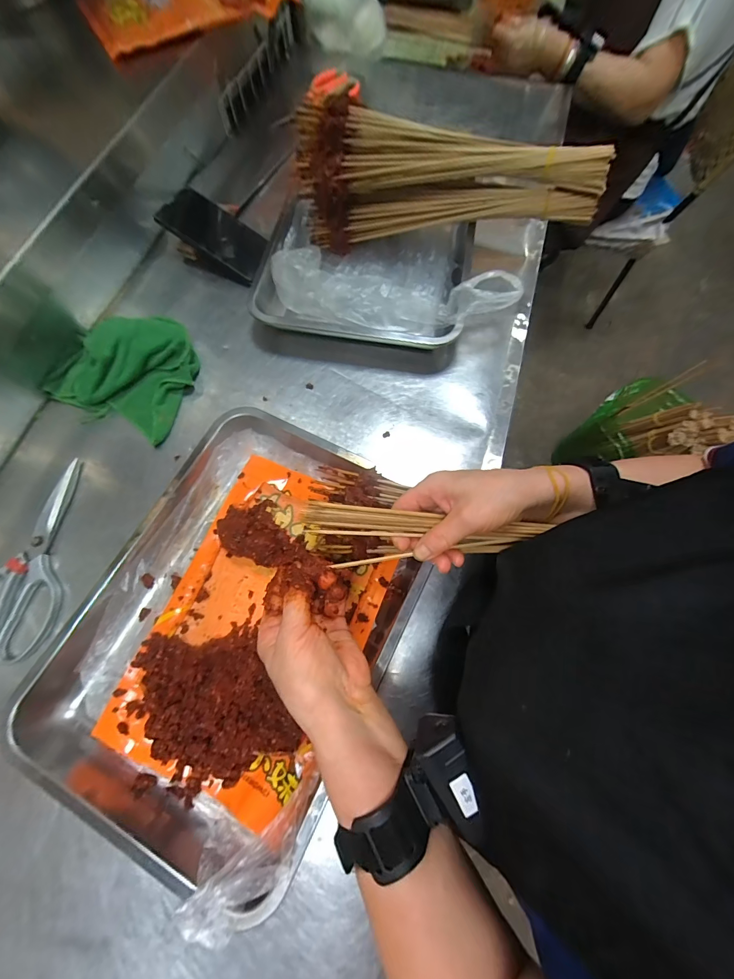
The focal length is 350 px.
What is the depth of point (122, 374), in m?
0.442
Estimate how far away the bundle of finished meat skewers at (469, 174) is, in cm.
49.4
